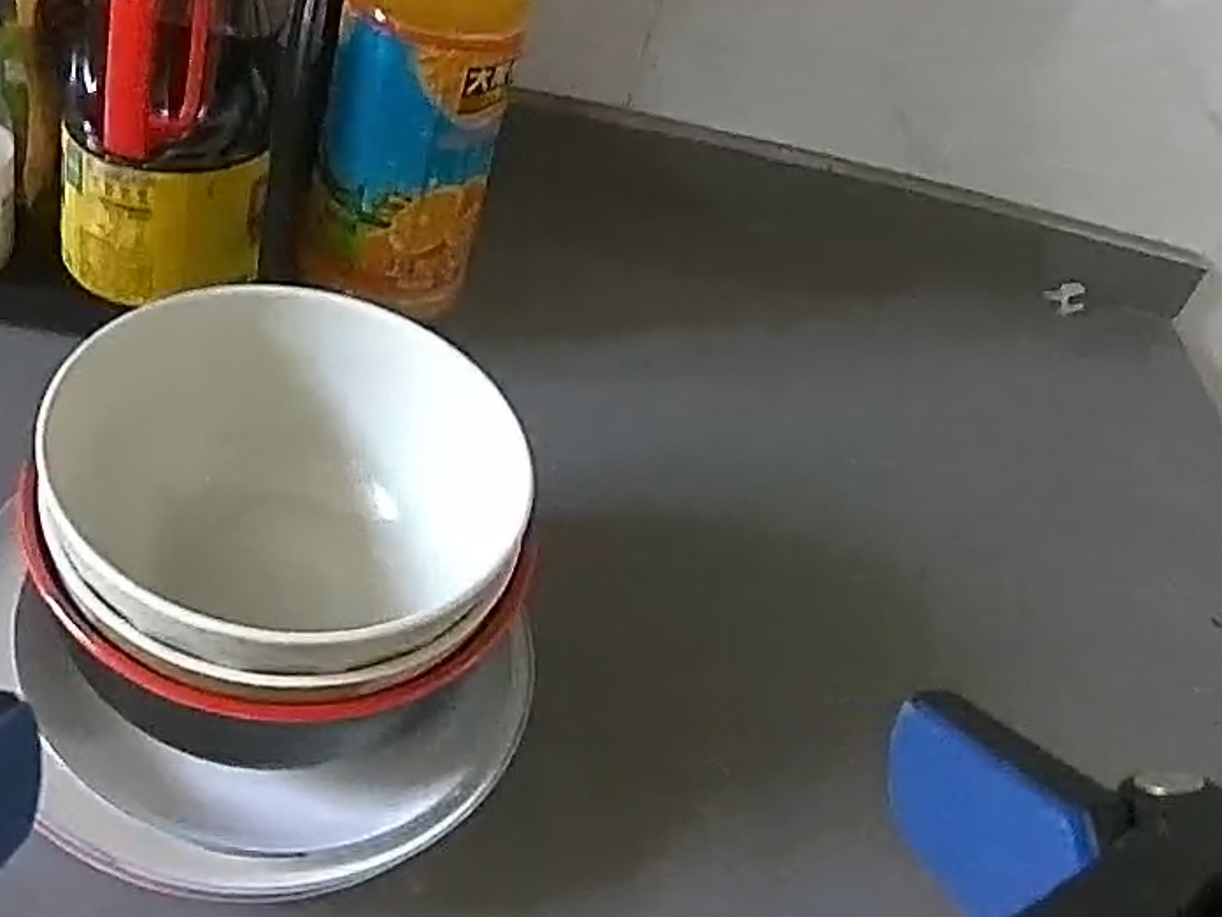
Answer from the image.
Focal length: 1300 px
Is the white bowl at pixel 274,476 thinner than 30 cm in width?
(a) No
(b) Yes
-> b
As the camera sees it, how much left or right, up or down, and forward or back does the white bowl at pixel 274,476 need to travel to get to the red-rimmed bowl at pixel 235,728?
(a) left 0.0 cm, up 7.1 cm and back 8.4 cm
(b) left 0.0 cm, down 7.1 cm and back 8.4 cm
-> b
